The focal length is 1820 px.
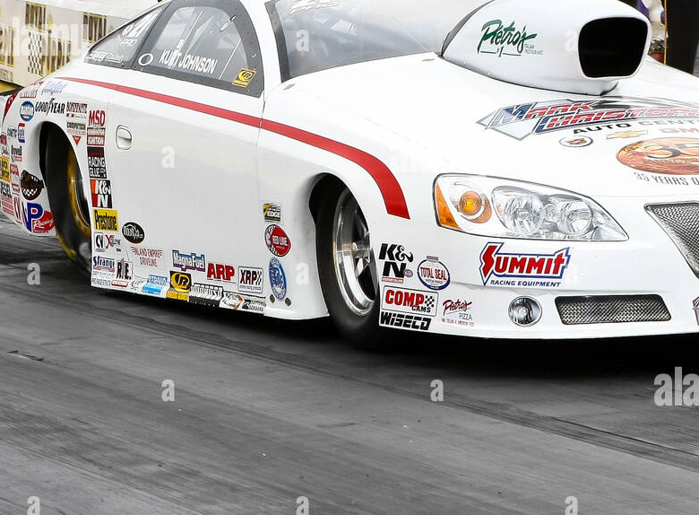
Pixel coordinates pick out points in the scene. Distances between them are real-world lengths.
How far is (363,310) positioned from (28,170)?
2570 mm

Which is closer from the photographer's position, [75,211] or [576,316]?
[576,316]

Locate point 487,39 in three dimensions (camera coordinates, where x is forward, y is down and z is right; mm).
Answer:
(7228, -869, 551)

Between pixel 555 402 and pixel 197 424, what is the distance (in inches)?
46.7

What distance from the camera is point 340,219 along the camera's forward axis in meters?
6.84

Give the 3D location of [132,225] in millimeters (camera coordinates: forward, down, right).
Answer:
(7894, -137, -933)

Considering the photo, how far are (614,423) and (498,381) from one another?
708mm

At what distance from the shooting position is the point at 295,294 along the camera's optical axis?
7.03 metres

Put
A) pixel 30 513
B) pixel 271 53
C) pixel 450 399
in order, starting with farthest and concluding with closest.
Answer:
pixel 271 53, pixel 450 399, pixel 30 513

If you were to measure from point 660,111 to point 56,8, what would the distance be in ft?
34.7

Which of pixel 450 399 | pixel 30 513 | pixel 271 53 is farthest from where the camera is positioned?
pixel 271 53

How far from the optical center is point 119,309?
797 centimetres

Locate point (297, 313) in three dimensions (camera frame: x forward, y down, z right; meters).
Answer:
(7.03, 0.21, -0.20)

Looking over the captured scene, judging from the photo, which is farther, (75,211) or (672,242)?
(75,211)

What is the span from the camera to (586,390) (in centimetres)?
625

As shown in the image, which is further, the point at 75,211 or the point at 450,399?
the point at 75,211

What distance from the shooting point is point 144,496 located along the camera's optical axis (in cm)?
513

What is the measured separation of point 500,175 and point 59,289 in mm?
2865

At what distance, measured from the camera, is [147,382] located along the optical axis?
21.5 ft

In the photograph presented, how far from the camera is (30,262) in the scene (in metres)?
9.15

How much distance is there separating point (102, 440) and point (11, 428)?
369 mm

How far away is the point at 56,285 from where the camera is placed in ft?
28.1

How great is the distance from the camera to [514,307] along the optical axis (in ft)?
20.5
